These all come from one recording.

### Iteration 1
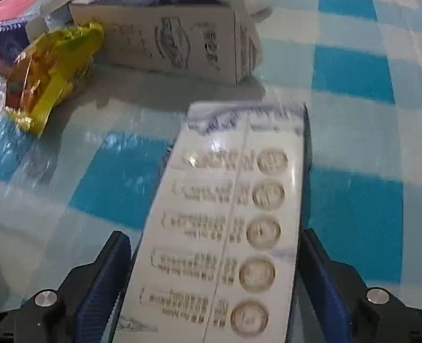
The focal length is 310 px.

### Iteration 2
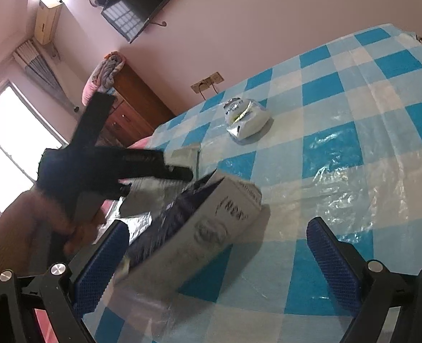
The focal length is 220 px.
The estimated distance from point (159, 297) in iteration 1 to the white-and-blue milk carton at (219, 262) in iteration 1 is 2.3 cm.
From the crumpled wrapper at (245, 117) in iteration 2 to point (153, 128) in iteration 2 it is 197.0 cm.
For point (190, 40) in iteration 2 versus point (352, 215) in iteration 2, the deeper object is point (190, 40) in iteration 2.
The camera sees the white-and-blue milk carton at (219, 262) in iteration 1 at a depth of 9.7 cm.
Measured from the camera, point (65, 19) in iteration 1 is 20.3 cm away.
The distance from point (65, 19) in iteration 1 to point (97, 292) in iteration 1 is 21.3 cm.
